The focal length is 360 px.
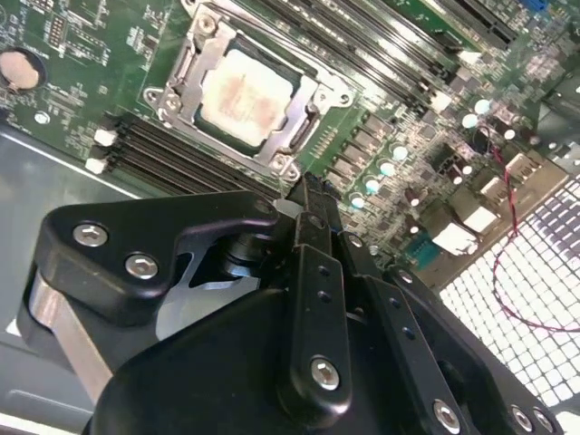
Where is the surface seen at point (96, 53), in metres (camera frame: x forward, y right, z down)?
(0.192, -0.103, -0.087)

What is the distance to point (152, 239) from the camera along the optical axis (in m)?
0.078

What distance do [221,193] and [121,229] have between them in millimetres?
36

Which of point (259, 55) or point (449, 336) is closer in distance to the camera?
point (449, 336)

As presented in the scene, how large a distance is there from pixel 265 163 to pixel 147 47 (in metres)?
0.089

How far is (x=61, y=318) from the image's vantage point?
0.228ft

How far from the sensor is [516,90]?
198 mm

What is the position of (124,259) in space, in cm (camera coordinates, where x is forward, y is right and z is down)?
(6.9, -3.2, 0.8)

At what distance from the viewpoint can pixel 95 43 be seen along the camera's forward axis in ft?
0.619

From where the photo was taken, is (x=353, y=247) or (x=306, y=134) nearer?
(x=353, y=247)

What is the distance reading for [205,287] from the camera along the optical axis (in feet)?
0.332

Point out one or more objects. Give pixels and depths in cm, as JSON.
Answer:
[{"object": "cpu cover", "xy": [201, 54], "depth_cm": 18.5}]

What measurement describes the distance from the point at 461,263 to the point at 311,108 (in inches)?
5.29

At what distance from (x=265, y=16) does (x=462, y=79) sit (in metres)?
0.103

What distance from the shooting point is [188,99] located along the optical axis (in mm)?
197

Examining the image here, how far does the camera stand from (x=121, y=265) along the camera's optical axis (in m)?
0.068

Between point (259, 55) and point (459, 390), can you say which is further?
point (259, 55)

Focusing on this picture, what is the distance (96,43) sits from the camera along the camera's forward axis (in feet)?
0.620
